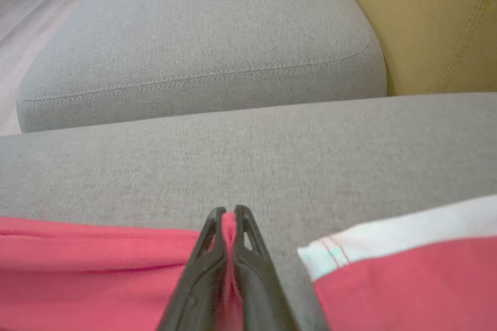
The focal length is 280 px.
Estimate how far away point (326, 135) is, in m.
0.211
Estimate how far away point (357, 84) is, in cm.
35.7
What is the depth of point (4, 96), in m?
1.117
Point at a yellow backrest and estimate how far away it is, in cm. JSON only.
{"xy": [483, 26], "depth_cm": 26.4}
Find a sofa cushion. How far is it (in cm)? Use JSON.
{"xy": [187, 39], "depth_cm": 37.6}
